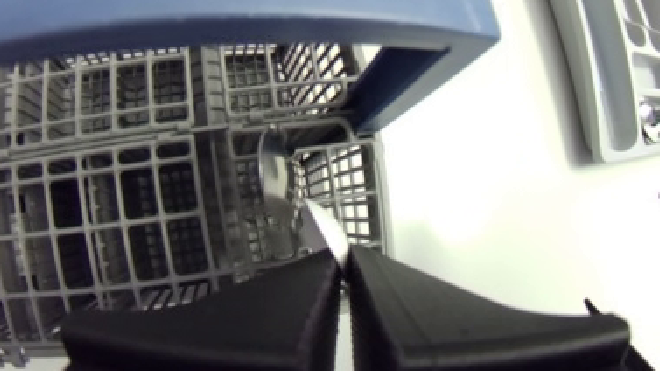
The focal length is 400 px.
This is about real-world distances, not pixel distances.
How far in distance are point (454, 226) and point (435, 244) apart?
0.022 meters

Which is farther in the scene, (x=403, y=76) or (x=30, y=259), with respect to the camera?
(x=30, y=259)

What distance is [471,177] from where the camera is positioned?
0.302 m

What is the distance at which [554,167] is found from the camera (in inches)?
12.97

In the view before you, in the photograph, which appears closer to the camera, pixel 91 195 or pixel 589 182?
pixel 91 195

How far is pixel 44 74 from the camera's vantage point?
0.118 m

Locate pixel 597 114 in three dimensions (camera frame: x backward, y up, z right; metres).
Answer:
(-0.306, 0.062, 0.250)

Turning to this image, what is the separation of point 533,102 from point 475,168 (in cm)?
9.9

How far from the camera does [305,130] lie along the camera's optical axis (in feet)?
0.464

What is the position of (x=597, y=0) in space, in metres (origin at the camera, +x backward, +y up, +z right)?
(-0.343, 0.207, 0.308)

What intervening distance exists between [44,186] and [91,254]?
30mm

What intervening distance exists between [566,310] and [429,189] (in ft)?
0.647

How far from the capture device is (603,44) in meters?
0.351

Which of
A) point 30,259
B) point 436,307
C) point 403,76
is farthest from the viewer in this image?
point 30,259

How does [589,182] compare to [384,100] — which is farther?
[589,182]

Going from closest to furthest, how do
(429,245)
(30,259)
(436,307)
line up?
(436,307), (30,259), (429,245)

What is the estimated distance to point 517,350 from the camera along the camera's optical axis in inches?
1.50

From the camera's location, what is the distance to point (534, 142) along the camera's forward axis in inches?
12.79

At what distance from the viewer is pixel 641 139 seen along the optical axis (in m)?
0.333

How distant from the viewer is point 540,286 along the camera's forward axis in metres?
0.314

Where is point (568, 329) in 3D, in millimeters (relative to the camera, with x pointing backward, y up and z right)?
(-40, -18, 29)

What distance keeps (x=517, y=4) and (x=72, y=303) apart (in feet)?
1.386
